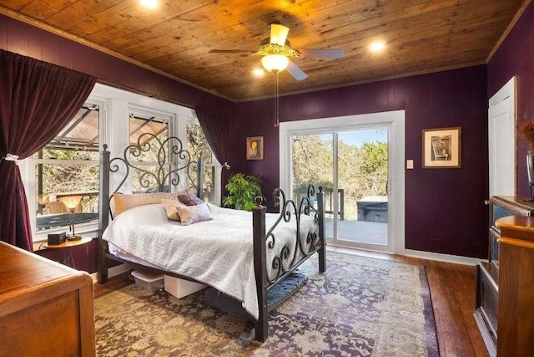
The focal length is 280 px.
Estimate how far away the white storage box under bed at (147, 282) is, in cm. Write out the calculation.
Edge pixels: (130, 274), (163, 279)
Real span ≈ 34.5 cm
Span in the image = sqrt((163 - 130)^2 + (279 - 274)^2) = 33 px
Depth = focal length * real span / span in the image = 280 * 34.5 / 33 = 292.7 cm
